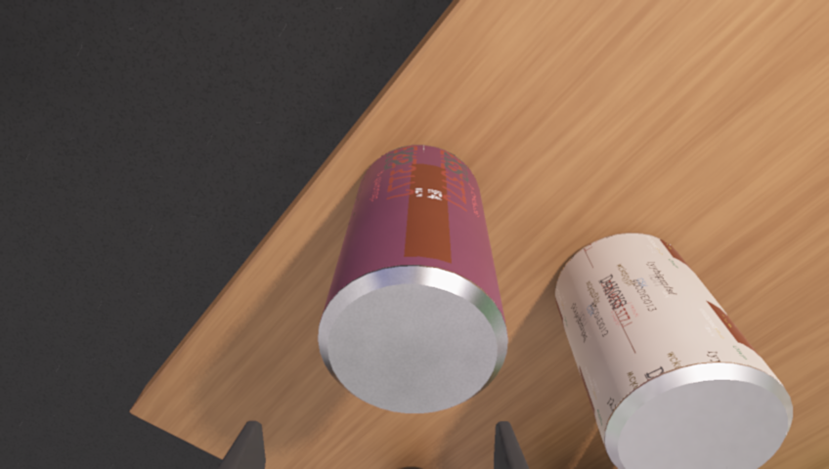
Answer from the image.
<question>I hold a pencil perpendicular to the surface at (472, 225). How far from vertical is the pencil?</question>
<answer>~90°.</answer>
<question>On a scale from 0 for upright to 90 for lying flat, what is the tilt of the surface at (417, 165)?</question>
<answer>~0°.</answer>
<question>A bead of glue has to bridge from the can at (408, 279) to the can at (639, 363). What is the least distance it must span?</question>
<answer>~58 millimeters.</answer>
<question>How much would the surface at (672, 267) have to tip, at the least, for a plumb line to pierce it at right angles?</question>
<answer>~90°.</answer>
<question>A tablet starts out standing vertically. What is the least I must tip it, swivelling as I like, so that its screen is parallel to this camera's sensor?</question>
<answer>~61°.</answer>
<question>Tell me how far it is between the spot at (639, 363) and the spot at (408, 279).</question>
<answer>~111 millimeters.</answer>
